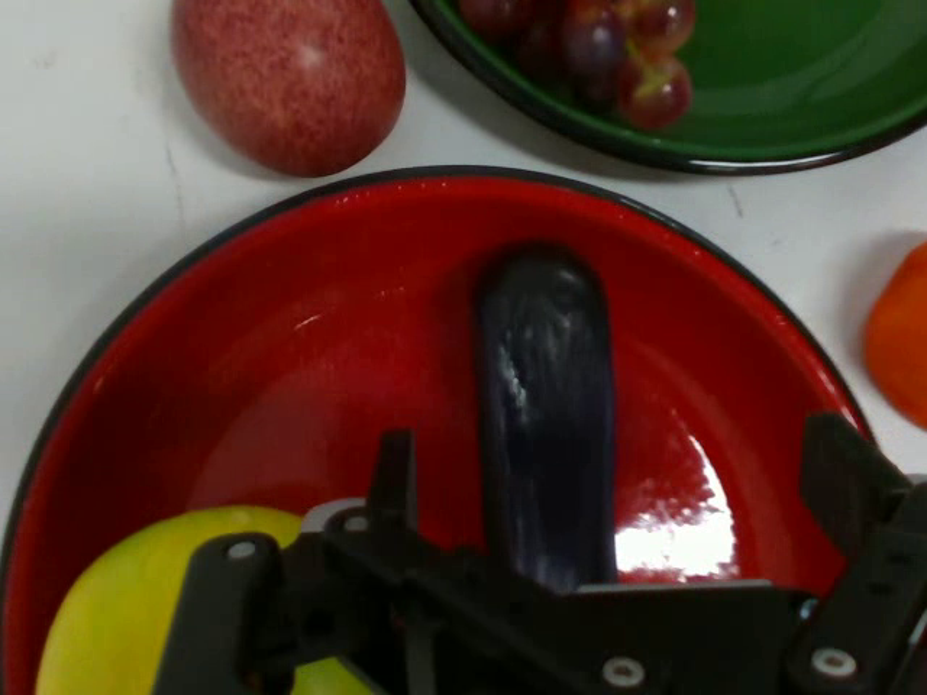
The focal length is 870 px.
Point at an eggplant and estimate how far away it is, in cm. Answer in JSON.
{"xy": [543, 406], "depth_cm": 23.0}
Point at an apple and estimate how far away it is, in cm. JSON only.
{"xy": [123, 616], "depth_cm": 18.6}
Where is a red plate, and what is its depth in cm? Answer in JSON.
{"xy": [319, 364], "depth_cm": 25.9}
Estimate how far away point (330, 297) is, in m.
0.26
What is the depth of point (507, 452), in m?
0.23
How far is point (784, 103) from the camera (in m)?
0.27
